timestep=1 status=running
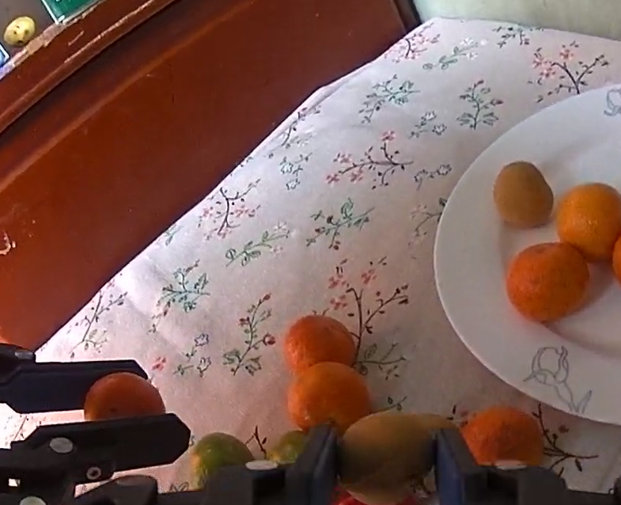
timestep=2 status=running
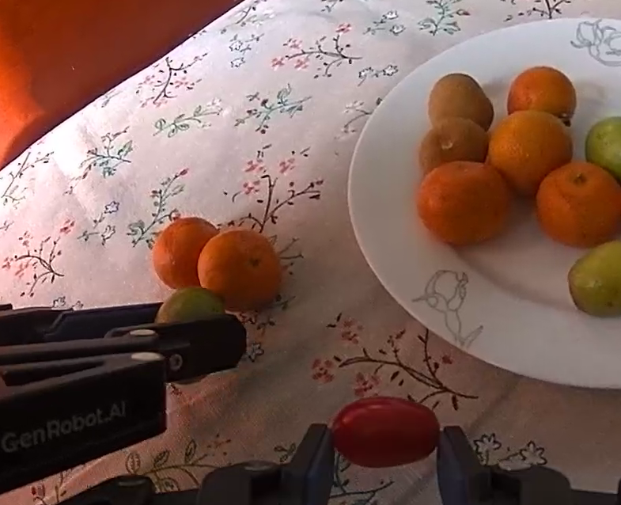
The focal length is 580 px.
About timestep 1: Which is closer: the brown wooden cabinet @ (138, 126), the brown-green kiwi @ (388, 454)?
Closer: the brown-green kiwi
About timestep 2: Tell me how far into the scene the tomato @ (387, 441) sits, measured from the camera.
Approximately 5.2 in.
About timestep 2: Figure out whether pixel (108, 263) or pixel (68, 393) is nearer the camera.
It looks like pixel (68, 393) is nearer.
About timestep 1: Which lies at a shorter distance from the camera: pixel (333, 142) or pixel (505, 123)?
Pixel (505, 123), it seems.
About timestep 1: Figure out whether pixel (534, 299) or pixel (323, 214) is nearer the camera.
Pretty sure it's pixel (534, 299).
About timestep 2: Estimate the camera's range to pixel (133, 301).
Around 10.3 in.
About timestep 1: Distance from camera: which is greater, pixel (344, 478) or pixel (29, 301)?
My answer is pixel (29, 301).
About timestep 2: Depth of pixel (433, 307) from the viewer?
The depth is 7.6 in.
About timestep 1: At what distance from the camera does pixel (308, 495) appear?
Depth: 3.8 in.
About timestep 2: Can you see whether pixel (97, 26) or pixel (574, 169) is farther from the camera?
Pixel (97, 26) is deeper.
